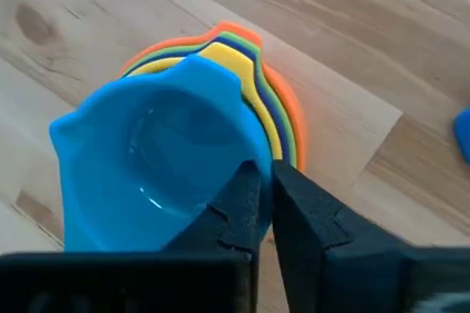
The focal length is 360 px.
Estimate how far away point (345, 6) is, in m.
0.167
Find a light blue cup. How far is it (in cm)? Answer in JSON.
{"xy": [155, 140], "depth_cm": 13.0}
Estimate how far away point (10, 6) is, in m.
0.223
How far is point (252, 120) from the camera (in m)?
0.113
